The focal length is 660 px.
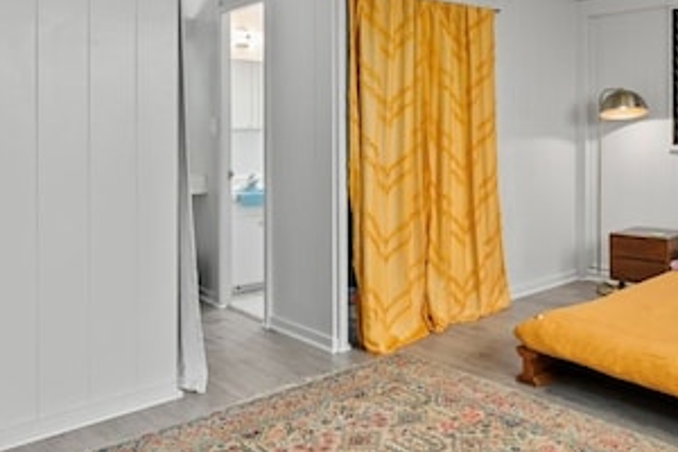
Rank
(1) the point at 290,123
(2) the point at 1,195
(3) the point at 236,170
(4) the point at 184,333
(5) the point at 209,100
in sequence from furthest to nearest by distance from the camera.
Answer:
(3) the point at 236,170 → (5) the point at 209,100 → (1) the point at 290,123 → (4) the point at 184,333 → (2) the point at 1,195

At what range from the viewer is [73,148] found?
3039 millimetres

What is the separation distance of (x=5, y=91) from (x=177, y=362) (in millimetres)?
1446

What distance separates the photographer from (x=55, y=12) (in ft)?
9.54

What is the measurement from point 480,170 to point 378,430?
215cm

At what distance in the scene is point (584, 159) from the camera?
204 inches

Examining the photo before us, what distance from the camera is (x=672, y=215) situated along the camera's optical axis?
4.70 m

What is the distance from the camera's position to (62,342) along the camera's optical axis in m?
3.11

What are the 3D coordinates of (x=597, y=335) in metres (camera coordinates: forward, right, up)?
(2.95, 1.19, -0.50)

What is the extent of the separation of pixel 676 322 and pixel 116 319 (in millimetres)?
2595

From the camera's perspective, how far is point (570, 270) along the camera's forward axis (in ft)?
17.4

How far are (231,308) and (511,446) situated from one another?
2.73 m

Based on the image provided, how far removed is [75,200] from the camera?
3.08m

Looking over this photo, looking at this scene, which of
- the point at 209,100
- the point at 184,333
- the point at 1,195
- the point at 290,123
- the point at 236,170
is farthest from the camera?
the point at 236,170

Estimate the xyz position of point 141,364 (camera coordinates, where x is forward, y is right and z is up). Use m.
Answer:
(3.34, -0.86, -0.60)

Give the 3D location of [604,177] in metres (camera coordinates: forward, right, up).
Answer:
(5.09, 2.16, 0.38)

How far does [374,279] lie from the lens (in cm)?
394

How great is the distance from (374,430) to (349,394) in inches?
16.2

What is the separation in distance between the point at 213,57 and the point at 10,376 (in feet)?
8.60

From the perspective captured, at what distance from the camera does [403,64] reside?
4.01 m

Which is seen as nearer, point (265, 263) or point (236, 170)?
point (265, 263)

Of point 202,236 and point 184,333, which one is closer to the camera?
point 184,333

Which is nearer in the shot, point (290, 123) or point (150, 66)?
point (150, 66)
